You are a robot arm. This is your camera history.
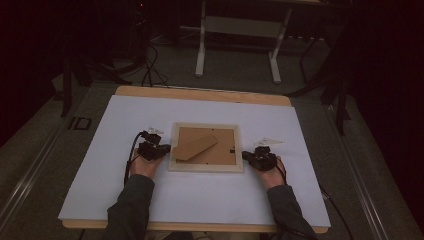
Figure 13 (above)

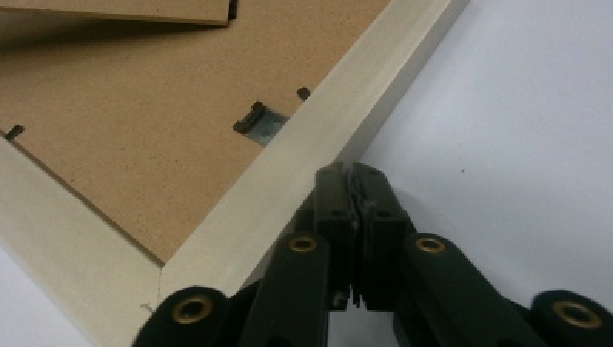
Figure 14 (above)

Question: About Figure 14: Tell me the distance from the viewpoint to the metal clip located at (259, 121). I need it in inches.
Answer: 4.4 inches

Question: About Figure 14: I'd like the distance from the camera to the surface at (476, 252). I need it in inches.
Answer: 4.0 inches

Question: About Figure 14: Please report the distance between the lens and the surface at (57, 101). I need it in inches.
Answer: 5.5 inches

